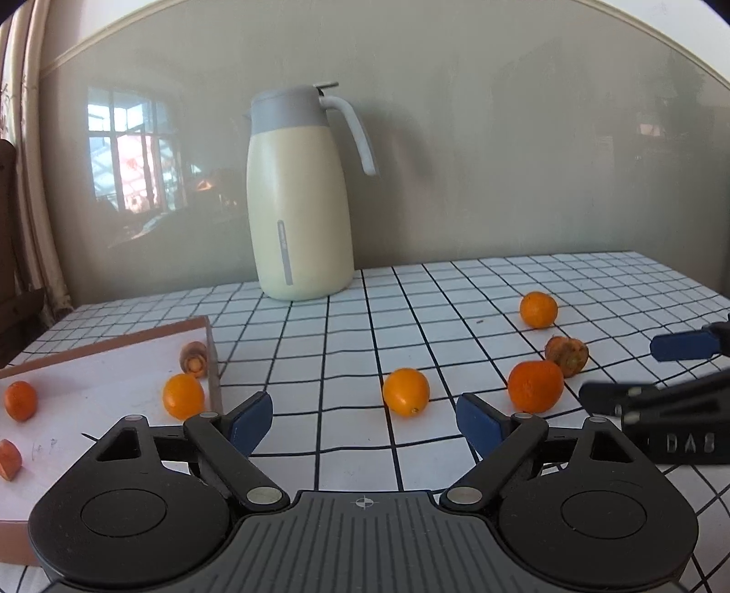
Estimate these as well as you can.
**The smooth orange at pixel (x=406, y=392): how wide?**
about 32 millimetres

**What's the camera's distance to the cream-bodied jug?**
about 377 millimetres

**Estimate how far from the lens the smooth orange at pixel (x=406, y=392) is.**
about 219 millimetres

